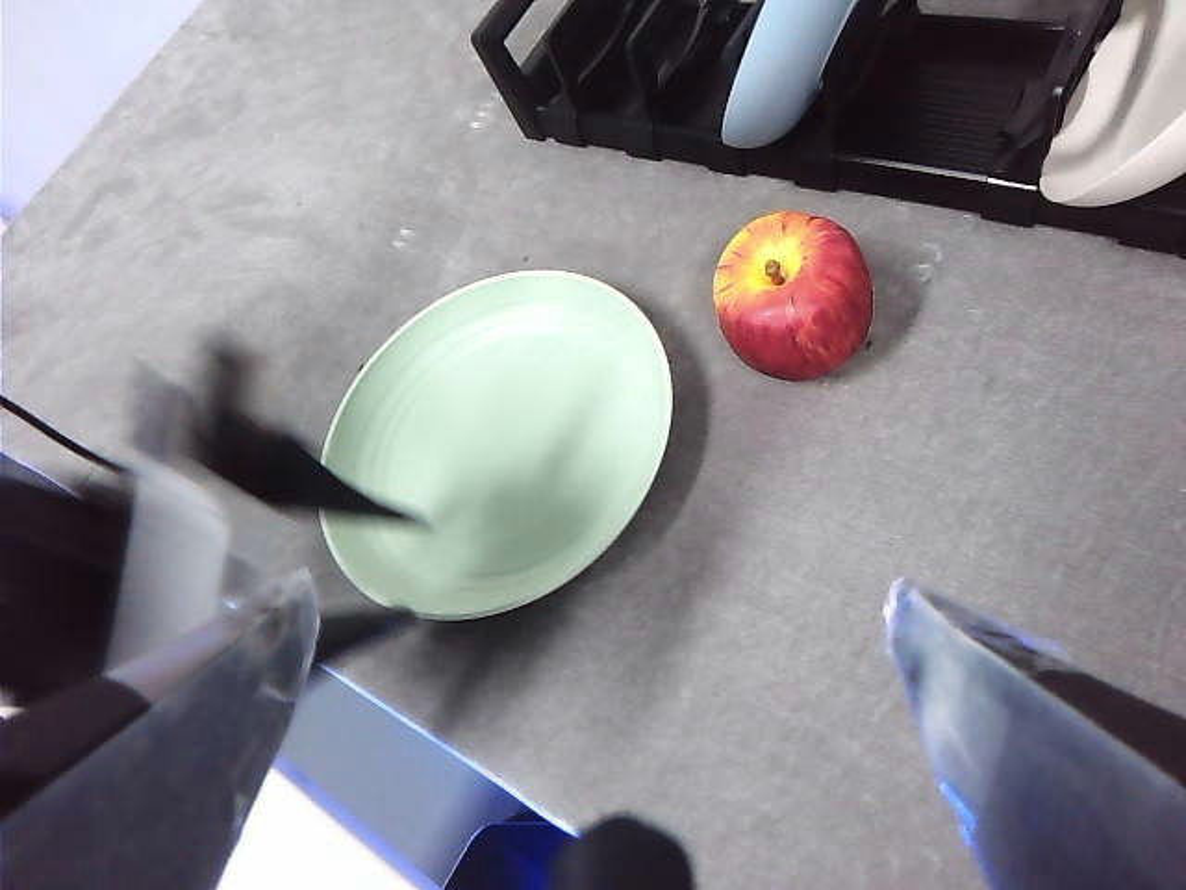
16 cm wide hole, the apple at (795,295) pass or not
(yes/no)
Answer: yes
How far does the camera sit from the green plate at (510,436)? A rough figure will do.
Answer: Roughly 45 cm from the viewpoint.
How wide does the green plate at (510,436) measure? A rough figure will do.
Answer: Looks like 20 cm.
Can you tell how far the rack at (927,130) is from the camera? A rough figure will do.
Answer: Approximately 44 cm.
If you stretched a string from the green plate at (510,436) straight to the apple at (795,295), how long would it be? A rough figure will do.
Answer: That's roughly 18 cm.
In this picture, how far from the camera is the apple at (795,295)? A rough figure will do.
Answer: It's 35 cm away.
